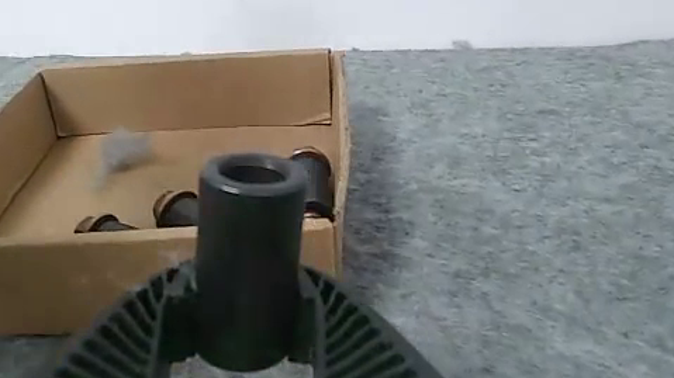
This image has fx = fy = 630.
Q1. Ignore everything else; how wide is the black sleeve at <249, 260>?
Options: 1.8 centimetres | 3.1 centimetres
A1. 1.8 centimetres

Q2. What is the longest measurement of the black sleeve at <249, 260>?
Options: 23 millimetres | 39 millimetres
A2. 39 millimetres

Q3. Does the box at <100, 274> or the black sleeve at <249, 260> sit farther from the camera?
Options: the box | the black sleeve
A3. the box

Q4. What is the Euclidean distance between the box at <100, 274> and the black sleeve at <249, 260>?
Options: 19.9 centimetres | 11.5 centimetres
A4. 11.5 centimetres

